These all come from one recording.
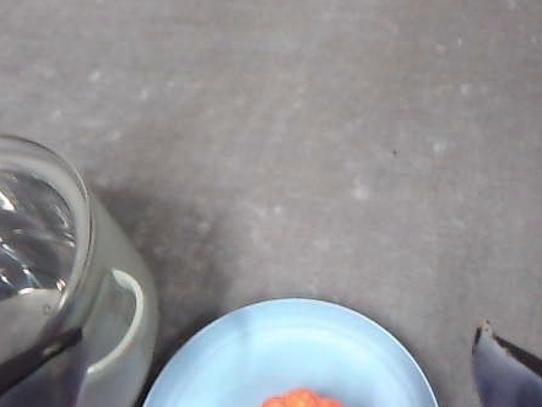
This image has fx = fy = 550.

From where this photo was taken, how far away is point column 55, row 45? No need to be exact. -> About 73 cm.
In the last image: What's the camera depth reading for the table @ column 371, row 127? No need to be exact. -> About 54 cm.
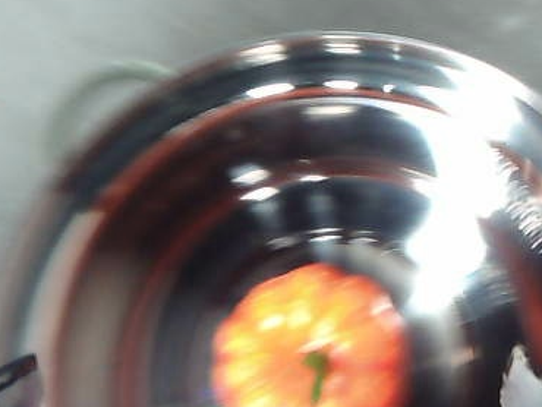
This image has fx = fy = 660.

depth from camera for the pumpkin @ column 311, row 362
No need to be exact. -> About 24 cm.
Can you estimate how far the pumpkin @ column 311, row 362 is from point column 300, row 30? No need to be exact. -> About 25 cm.
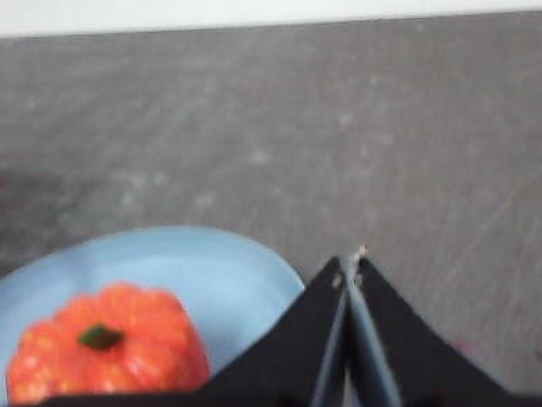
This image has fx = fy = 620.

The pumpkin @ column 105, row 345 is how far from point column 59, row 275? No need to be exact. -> About 13 cm.
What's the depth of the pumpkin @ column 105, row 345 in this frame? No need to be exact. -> About 27 cm.
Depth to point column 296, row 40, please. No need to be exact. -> About 72 cm.
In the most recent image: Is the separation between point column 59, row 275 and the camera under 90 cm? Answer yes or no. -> Yes.
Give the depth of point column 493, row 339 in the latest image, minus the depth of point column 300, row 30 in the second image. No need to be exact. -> -12 cm.
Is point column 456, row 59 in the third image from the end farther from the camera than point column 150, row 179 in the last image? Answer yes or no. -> Yes.
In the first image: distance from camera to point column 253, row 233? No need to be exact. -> About 49 cm.
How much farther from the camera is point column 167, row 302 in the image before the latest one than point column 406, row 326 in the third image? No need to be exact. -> 21 cm.
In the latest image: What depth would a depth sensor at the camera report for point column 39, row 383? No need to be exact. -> About 26 cm.
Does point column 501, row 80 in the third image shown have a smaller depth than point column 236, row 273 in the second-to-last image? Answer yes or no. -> No.
